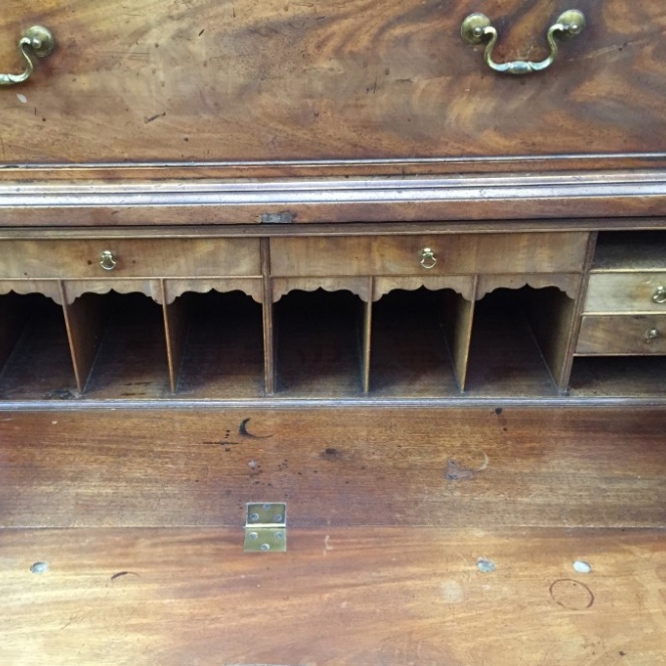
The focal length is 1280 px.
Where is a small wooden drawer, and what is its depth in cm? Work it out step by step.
Location: (427, 254)
Edge pixels: (270, 257), (584, 251)
Size in the image = sqrt((584 - 270)^2 + (257 - 251)^2) = 314 px
Physical size ≈ 31.4 cm
Depth = focal length * physical size / size in the image = 1280 * 31.4 / 314 = 128.0 cm
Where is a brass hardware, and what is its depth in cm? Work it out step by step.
Location: (520, 67)
Edge pixels: (466, 41), (584, 29)
Size in the image = sqrt((584 - 466)^2 + (41 - 29)^2) = 119 px
Physical size ≈ 10.7 cm
Depth = focal length * physical size / size in the image = 1280 * 10.7 / 119 = 115.1 cm
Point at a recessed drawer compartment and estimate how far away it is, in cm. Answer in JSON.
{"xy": [106, 259], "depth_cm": 129.4}
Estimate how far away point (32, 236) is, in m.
1.283
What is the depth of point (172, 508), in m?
1.248
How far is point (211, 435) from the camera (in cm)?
134.5
